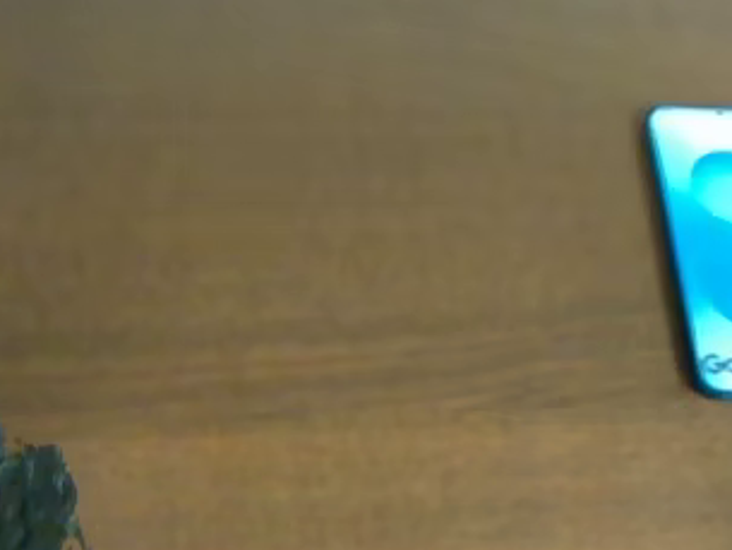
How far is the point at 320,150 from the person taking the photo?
383 mm

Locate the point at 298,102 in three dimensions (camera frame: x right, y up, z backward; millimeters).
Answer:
(-33, 89, -400)

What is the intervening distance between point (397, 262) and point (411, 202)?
0.034m

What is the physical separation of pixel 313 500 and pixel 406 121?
0.192 metres

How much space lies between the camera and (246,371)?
0.324m

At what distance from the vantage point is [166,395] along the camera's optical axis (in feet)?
1.046

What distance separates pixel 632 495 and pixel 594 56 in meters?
0.242

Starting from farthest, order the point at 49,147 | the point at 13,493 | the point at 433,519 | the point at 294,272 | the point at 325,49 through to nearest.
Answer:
the point at 325,49 > the point at 49,147 > the point at 294,272 > the point at 433,519 > the point at 13,493

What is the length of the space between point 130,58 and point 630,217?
26.7 cm

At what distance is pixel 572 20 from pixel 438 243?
0.177 metres

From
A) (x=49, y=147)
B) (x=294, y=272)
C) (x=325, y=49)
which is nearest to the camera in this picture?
(x=294, y=272)

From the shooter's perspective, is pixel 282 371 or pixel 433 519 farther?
pixel 282 371

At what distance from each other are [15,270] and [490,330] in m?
0.204

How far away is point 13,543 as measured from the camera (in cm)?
9.2

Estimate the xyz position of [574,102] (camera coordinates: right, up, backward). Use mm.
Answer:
(112, 92, -402)

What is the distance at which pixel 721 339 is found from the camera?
321 millimetres

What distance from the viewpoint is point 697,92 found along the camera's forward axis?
406 millimetres

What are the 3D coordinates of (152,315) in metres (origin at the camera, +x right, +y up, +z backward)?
(-0.088, -0.016, -0.337)

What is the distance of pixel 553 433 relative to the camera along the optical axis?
0.310 meters

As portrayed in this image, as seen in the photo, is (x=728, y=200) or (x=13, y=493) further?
(x=728, y=200)

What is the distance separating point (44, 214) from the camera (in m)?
0.363

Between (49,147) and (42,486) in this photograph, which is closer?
(42,486)

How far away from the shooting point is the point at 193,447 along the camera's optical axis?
0.308 meters
